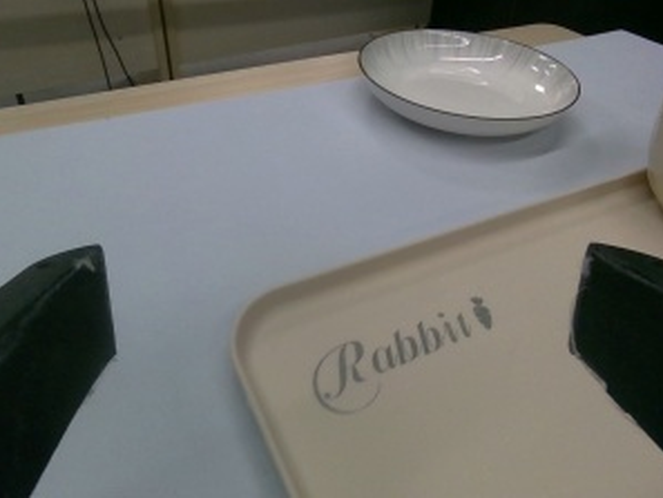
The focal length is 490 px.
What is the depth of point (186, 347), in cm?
22.8
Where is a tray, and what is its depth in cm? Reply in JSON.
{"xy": [472, 414], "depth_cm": 20.3}
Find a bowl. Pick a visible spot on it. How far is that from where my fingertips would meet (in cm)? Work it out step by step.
Where the fingertips would meet: pixel (334, 262), depth ≈ 11.4 cm
Bowl: pixel (472, 83), depth ≈ 43.9 cm
Forward = object depth − fingertip depth = 43.9 − 11.4 = 32.5 cm
Right of the fingertips ≈ 15.3 cm
Down from the fingertips ≈ -14.1 cm
Straight-line distance = √(forward² + right² + down²) = √(32.5² + 15.3² + (-14.1)²) = 38.6 cm
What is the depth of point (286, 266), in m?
0.269
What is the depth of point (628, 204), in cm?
31.5
